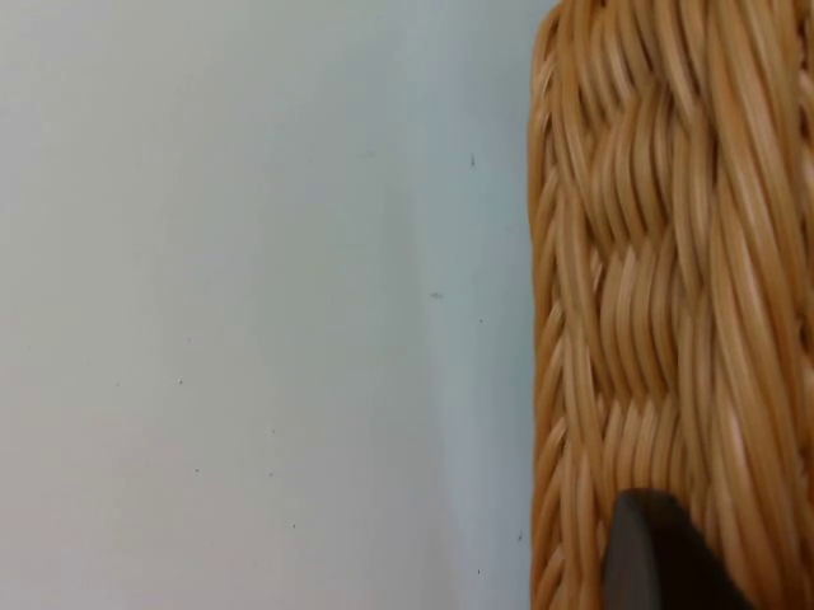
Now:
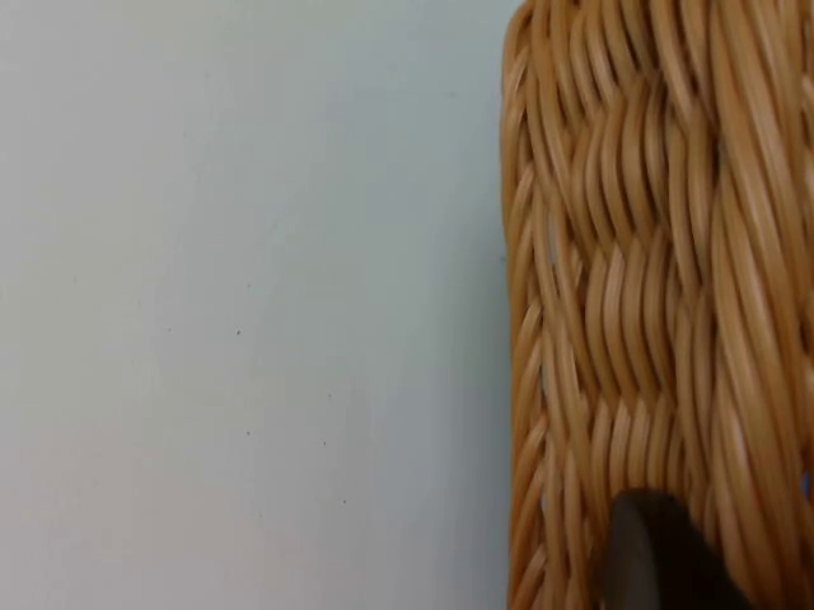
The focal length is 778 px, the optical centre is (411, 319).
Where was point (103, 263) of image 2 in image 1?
[61, 330]
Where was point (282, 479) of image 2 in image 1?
[240, 507]
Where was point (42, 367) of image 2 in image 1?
[12, 424]
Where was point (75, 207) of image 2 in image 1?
[34, 285]
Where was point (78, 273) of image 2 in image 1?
[39, 341]
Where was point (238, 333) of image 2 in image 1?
[189, 380]
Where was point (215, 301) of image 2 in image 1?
[166, 354]
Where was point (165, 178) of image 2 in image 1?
[113, 252]
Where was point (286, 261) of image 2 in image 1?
[230, 313]
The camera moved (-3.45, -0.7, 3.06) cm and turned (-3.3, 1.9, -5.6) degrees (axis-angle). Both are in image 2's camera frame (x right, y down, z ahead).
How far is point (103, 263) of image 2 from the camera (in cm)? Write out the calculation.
In image 1: (61, 330)
Lens distortion: small
Corrected for the turn = (61, 330) rotated by (3.3, -1.9, 5.6) degrees = (32, 249)
Disparity in x = 32 − 103 = -71 px
Pixels from centre = 32 − 411 = -379 px
Depth = (focal length × move right − pixels from centre × move ahead) ÷ disparity = (778 × (-3.45) − (-379) × 3.06) ÷ (-71) = (-2684.1 − (-1159.74)) ÷ (-71) = -1524.36 ÷ (-71) = 21.5 cm
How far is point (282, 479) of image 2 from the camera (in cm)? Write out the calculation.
In image 1: (240, 507)
Lens distortion: small
Corrected for the turn = (240, 507) rotated by (3.3, -1.9, 5.6) degrees = (200, 443)
Disparity in x = 200 − 282 = -82 px
Pixels from centre = 200 − 411 = -211 px
Depth = (focal length × move right − pixels from centre × move ahead) ÷ disparity = (778 × (-3.45) − (-211) × 3.06) ÷ (-82) = (-2684.1 − (-645.66)) ÷ (-82) = -2038.44 ÷ (-82) = 24.9 cm
